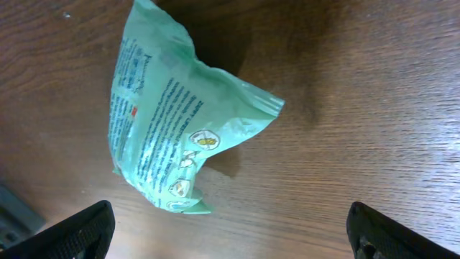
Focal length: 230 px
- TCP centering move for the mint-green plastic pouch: 1.6 cm left, 3.9 cm up
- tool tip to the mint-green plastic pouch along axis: 1.5 cm
